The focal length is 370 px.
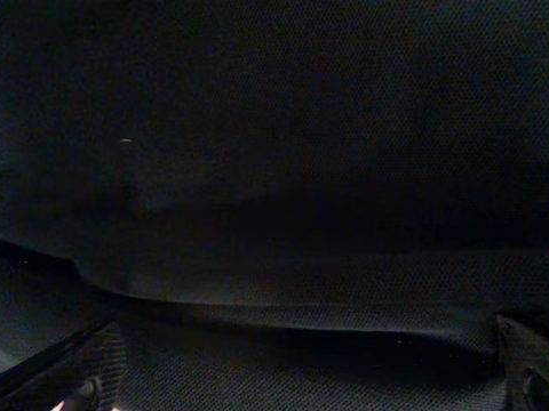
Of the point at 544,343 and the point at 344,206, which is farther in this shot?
the point at 344,206

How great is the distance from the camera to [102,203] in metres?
0.13

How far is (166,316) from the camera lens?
0.419 feet

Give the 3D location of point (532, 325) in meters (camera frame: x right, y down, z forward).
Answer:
(0.060, 0.028, 0.081)

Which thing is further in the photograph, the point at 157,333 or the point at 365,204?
the point at 157,333

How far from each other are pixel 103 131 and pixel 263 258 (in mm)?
68

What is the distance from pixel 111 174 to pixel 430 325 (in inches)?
4.35

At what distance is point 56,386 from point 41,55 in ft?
0.35

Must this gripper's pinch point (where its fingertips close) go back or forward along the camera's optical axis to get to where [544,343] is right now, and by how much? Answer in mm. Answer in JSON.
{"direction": "back", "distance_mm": 21}

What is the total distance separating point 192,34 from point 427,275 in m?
0.09

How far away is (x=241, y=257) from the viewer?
115 mm

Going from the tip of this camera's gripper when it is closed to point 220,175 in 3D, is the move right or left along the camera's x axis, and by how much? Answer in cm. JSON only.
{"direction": "left", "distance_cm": 2.2}

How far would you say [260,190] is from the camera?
10.9cm

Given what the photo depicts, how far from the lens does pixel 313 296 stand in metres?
0.11

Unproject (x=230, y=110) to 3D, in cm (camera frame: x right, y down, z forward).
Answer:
(-1.2, -2.7, 10.7)

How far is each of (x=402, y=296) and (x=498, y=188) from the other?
0.120 feet

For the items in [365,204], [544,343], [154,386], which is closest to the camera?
[544,343]

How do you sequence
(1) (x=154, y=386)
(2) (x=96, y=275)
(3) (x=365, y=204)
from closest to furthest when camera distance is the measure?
(3) (x=365, y=204) → (1) (x=154, y=386) → (2) (x=96, y=275)

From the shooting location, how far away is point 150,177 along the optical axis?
122 mm

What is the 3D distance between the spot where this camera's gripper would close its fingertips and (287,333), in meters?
0.02

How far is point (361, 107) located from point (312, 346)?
2.78 inches

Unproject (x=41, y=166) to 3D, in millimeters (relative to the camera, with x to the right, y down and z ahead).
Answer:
(-85, -14, 141)

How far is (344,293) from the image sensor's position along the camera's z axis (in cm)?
10.3

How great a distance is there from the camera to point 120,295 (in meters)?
0.14

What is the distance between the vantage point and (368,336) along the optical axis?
107 millimetres

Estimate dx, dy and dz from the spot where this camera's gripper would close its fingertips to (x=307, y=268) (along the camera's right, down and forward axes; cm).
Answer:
(0.3, -1.6, 1.3)
